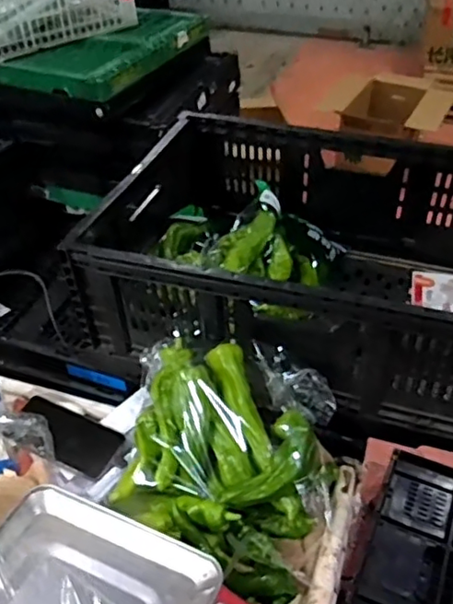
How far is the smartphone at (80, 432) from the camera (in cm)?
76.4
